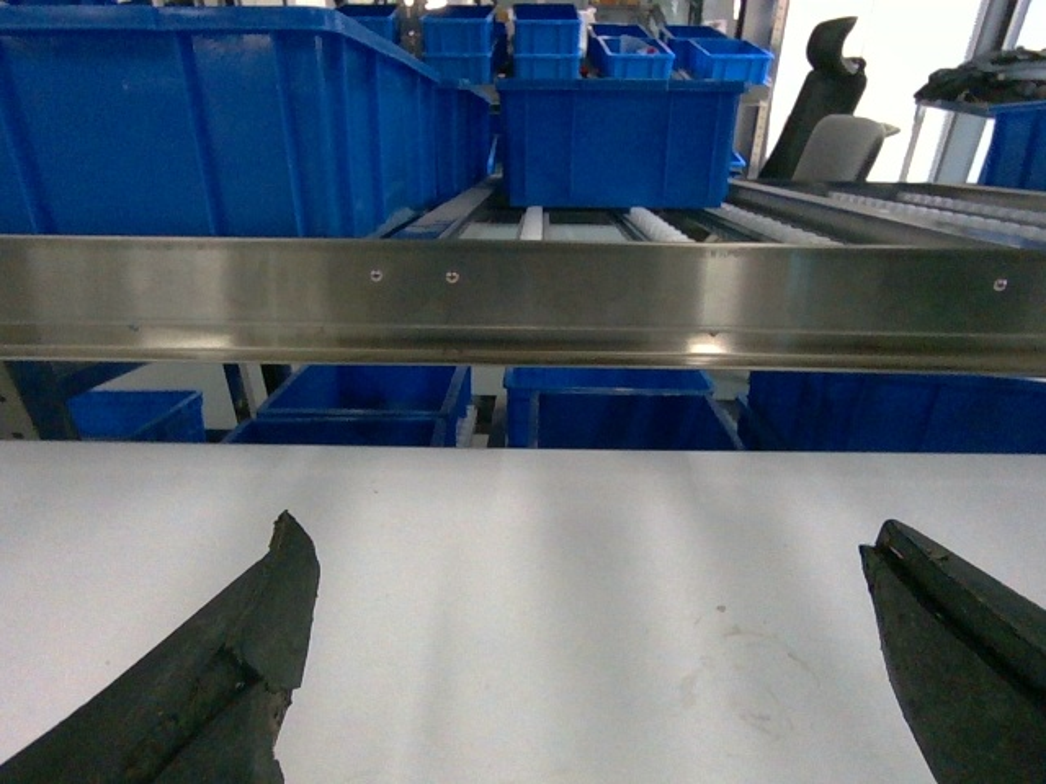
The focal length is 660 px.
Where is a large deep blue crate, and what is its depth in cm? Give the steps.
Location: (576, 154)
Edges: (505, 144), (731, 144)
Apparent span = 731 - 505 = 226 px
Physical span: about 31.5 cm
Distance from the camera = focal length * physical span / apparent span = 660 * 31.5 / 226 = 92.0 cm
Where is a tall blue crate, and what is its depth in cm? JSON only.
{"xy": [154, 121], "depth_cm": 46.6}
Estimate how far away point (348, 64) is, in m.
0.49
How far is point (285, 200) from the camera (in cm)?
48.6
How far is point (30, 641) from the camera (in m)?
0.40
